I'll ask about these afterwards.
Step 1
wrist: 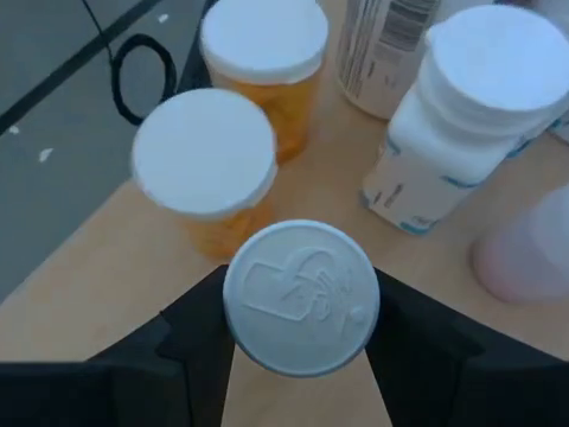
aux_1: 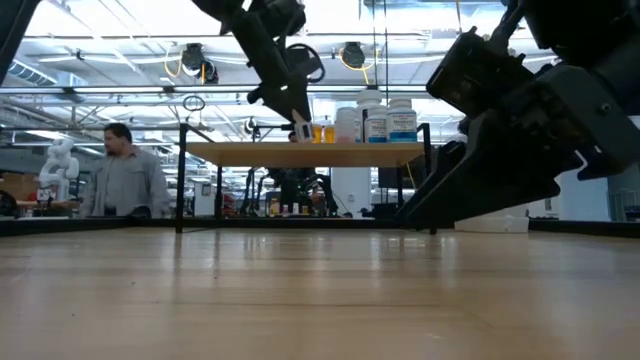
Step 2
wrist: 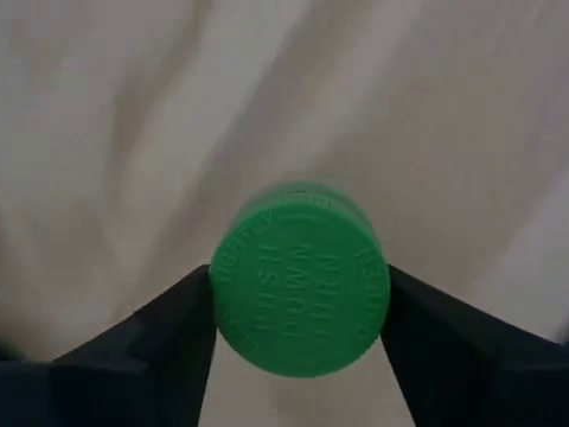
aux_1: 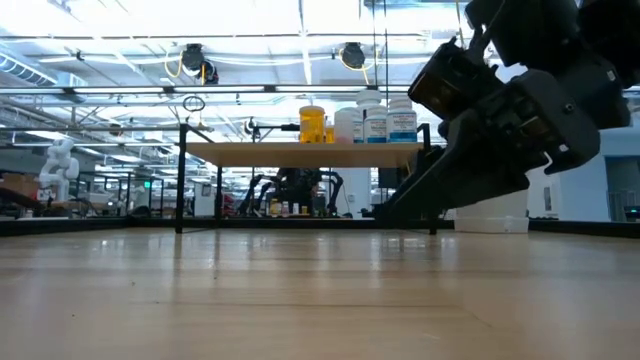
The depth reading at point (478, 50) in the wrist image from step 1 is 109 mm.
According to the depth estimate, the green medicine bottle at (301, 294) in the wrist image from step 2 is 90 mm from the camera.
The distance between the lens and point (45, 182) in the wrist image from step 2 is 193 mm.
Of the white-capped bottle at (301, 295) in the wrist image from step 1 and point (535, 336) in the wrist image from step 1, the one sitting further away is point (535, 336) in the wrist image from step 1.
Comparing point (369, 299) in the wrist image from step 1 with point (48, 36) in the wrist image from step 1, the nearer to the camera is point (369, 299) in the wrist image from step 1.
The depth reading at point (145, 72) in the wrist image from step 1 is 1407 mm.
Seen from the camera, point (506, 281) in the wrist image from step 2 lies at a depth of 185 mm.
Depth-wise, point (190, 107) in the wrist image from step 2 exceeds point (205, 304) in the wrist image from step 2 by 99 mm.
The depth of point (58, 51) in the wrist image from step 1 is 1481 mm.
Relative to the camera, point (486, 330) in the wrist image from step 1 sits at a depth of 69 mm.
